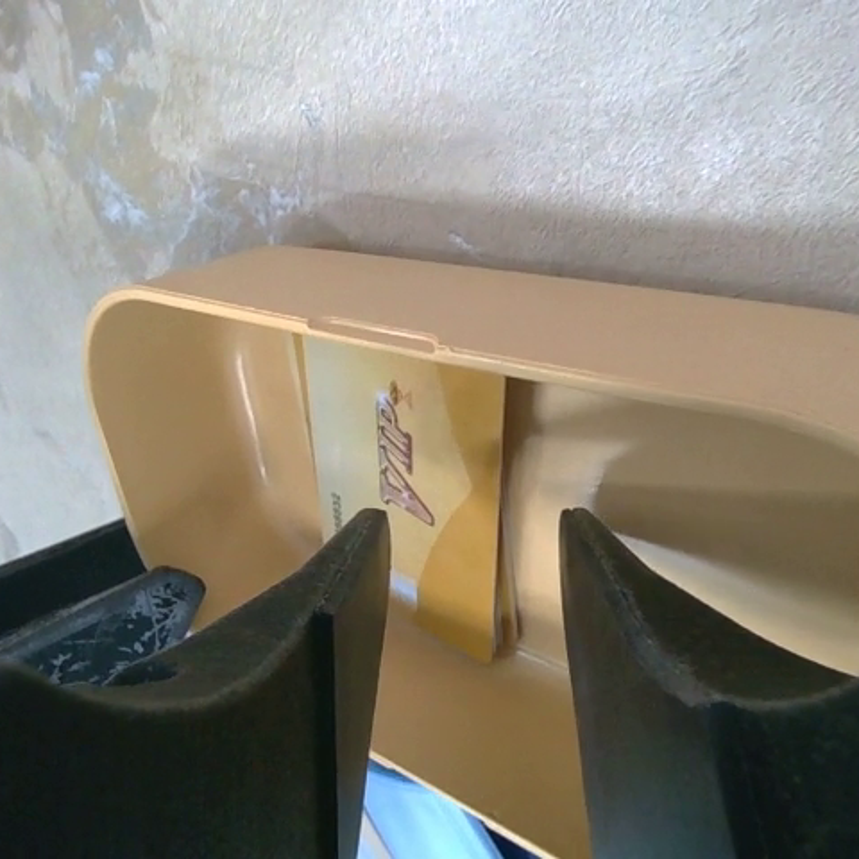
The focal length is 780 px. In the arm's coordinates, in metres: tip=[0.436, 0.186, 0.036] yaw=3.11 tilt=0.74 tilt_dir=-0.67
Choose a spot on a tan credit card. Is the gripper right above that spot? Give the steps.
Tan credit card: at (407, 412)
Going straight down, the gripper lands at: (505, 497)
Error right in the image ≈ -0.023 m
Error up in the image ≈ 0.013 m
Image right, in the arm's axes = (cos(yaw), sin(yaw)) = (cos(3.11), sin(3.11)) = (-1.000, 0.032)
Image up, in the arm's axes = (-sin(yaw), cos(yaw)) = (-0.032, -1.000)
Move = error right * image right + error up * image up = -0.023 * (-1.000, 0.032) + 0.013 * (-0.032, -1.000) = (0.023, -0.014) m
New position = tip + move = (0.436, 0.186) + (0.023, -0.014) = (0.459, 0.172) m
Distance to move = sqrt(0.023^2 + (-0.014)^2) = 0.027 m
Lined up (within 0.02 m)? 0.027 >= 0.02, so no
